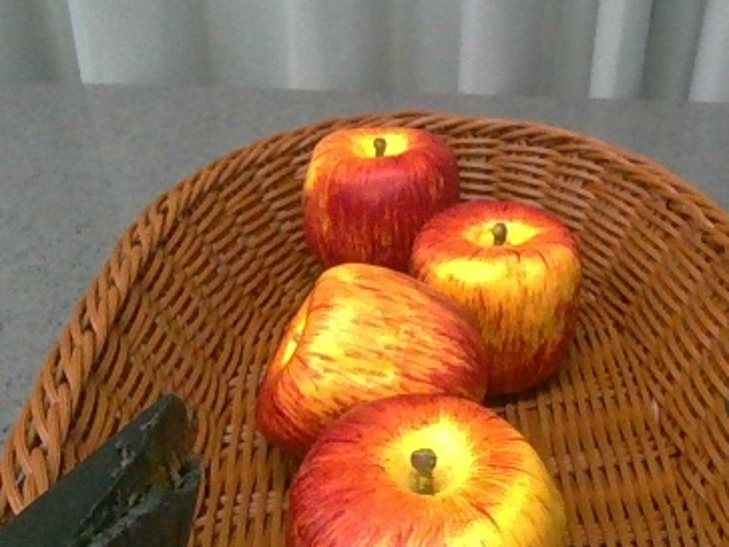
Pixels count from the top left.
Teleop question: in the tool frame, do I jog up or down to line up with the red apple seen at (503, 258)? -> down
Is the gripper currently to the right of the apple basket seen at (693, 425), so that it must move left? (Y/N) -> N
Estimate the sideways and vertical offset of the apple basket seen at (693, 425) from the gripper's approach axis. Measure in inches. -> right: 3.2 in, down: 5.1 in
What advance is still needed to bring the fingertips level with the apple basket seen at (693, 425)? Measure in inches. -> 5.3 in
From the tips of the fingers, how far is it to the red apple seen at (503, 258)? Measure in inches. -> 7.2 in
